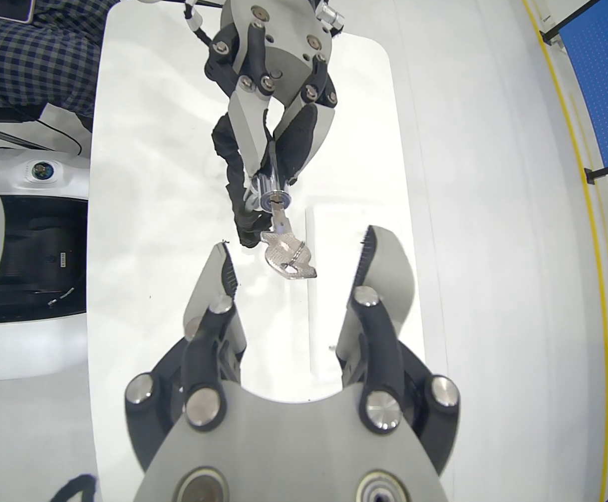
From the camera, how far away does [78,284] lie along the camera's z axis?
63.1 cm

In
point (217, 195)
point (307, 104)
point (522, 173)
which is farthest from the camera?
point (522, 173)

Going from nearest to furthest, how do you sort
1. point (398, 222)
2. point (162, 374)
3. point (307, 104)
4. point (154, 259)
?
point (162, 374) < point (307, 104) < point (154, 259) < point (398, 222)

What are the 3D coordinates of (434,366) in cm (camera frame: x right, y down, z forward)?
(65.7, 58.7, 119.2)

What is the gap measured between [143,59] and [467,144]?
1671 mm

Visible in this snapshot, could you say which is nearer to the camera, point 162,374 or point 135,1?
point 162,374

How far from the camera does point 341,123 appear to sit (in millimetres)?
487

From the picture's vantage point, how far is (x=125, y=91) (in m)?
0.381

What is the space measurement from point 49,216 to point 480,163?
2019 mm

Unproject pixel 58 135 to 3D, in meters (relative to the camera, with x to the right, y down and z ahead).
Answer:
(-0.831, -0.387, 0.721)

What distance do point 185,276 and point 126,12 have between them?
0.515 metres

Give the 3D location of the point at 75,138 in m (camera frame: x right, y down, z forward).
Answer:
(-0.792, -0.389, 0.752)

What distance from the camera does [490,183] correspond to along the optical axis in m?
1.432

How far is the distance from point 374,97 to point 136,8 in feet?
1.669

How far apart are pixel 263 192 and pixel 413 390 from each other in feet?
0.380

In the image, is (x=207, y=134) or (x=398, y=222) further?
(x=398, y=222)

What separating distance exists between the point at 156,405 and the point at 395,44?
6.020 ft

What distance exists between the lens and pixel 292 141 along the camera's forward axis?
14.8 cm

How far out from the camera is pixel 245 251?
0.421m

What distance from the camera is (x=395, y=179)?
1.656 ft

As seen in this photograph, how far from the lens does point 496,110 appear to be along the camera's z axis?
1.521 metres

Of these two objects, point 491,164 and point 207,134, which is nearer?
point 207,134

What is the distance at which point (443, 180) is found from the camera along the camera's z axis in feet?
4.306
